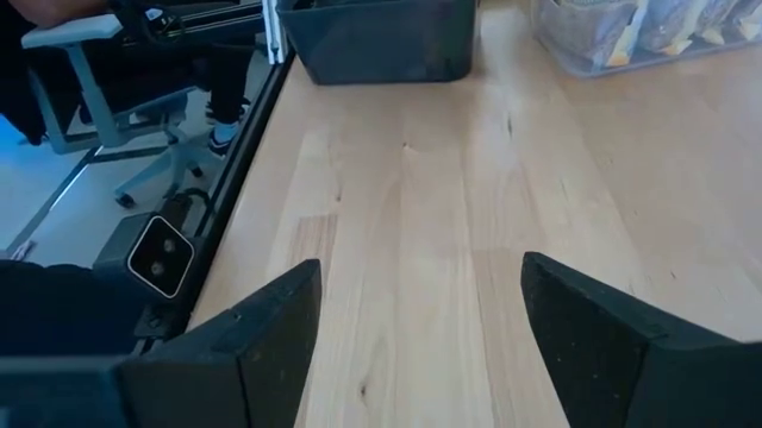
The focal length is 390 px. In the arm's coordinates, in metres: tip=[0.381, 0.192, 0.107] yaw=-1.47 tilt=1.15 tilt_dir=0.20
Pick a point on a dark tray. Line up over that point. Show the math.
Dark tray: at (381, 42)
Spot straight below the gripper: (452, 408)
Error right in the image ≈ -0.020 m
Error up in the image ≈ 0.308 m
Image right, in the arm's axes = (cos(yaw), sin(yaw)) = (cos(-1.47), sin(-1.47)) = (0.101, -0.995)
Image up, in the arm's axes = (-sin(yaw), cos(yaw)) = (0.995, 0.101)
Move = error right × image right + error up × image up = -0.020 × (0.101, -0.995) + 0.308 × (0.995, 0.101) = (0.304, 0.051) m
New position = tip + move = (0.381, 0.192) + (0.304, 0.051) = (0.685, 0.243) m
Length of the move = √(0.304² + 0.051²) = 0.308 m
Lined up already (within 0.02 m)? 0.308 ≥ 0.02, so no
